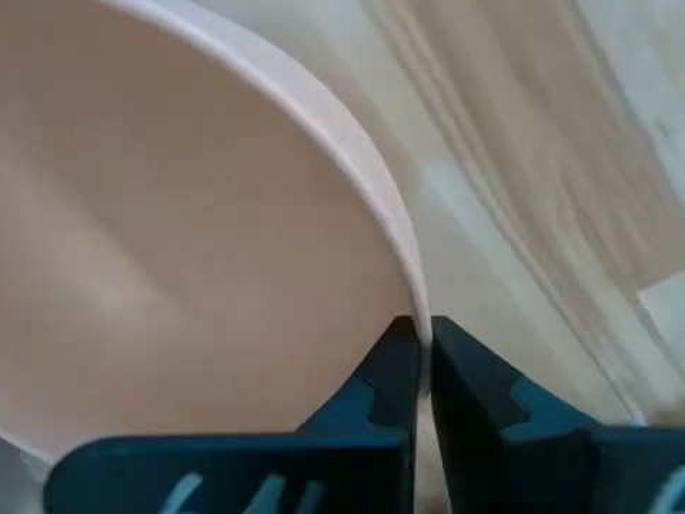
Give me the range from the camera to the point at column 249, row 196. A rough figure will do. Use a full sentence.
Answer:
From the look of it, the point at column 249, row 196 is 0.12 m from the camera.
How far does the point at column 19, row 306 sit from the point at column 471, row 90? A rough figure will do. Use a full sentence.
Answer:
The point at column 19, row 306 lies at a distance from the point at column 471, row 90 of about 0.16 m.
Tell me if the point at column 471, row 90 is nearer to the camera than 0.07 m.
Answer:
No
